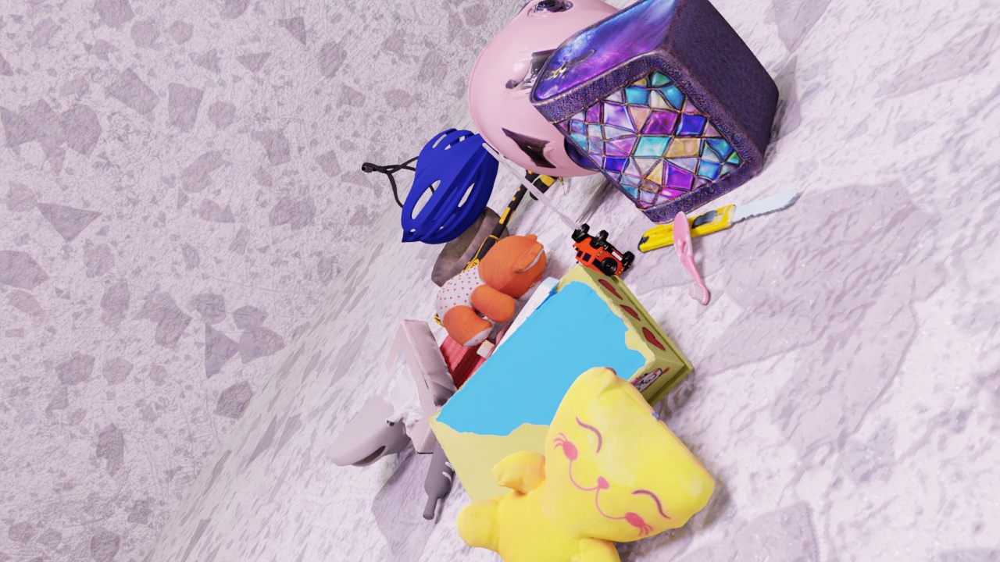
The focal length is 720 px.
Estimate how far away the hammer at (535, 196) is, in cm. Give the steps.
Opposite edges: (435, 321), (571, 219)
Real size across the line of sight ≈ 26.9 cm
Apparent size = sqrt((571 - 435)^2 + (321 - 219)^2) = 170 px
Depth = focal length * real size / apparent size = 720 * 26.9 / 170 = 113.9 cm
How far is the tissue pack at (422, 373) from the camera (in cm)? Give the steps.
Opposite edges: (404, 320), (429, 452)
Real size across the line of sight ≈ 18.4 cm
Apparent size = sqrt((429 - 404)^2 + (452 - 320)^2) = 134 px
Depth = focal length * real size / apparent size = 720 * 18.4 / 134 = 98.9 cm
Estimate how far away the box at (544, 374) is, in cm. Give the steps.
Opposite edges: (452, 469), (647, 310)
Real size across the line of sight ≈ 22.7 cm
Apparent size = sqrt((647 - 452)^2 + (469 - 310)^2) = 252 px
Depth = focal length * real size / apparent size = 720 * 22.7 / 252 = 64.9 cm
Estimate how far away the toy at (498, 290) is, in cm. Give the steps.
Opposite edges: (442, 326), (544, 249)
Real size across the line of sight ≈ 17.6 cm
Apparent size = sqrt((544 - 442)^2 + (326 - 249)^2) = 128 px
Depth = focal length * real size / apparent size = 720 * 17.6 / 128 = 99.0 cm
